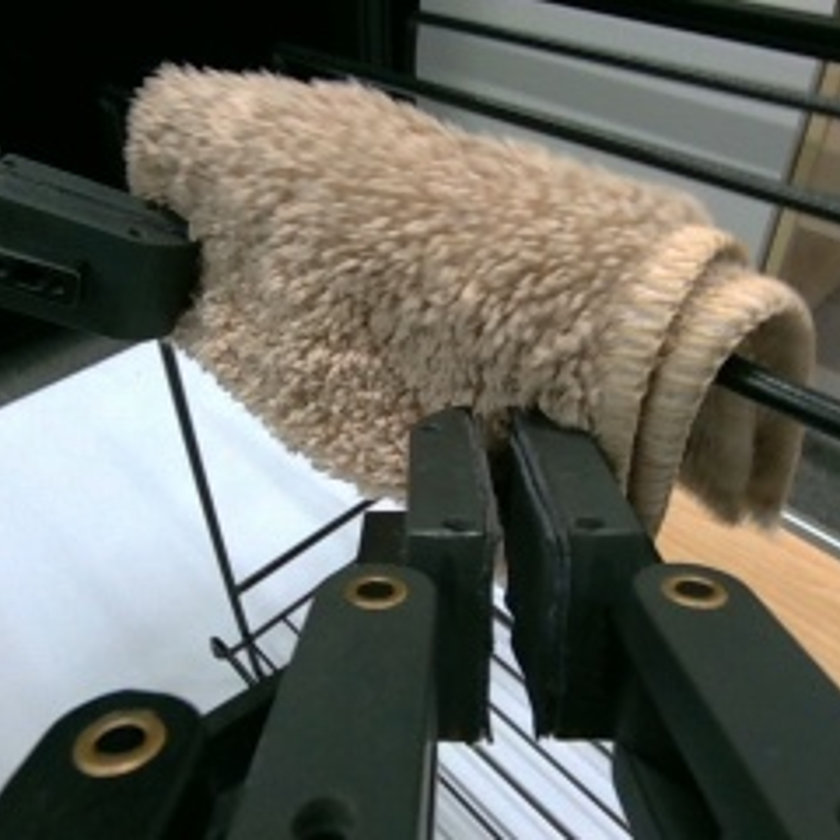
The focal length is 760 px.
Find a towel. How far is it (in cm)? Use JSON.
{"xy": [446, 271], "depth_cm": 10.4}
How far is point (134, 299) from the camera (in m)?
0.147
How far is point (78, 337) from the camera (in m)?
1.635
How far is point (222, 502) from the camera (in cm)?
43.5
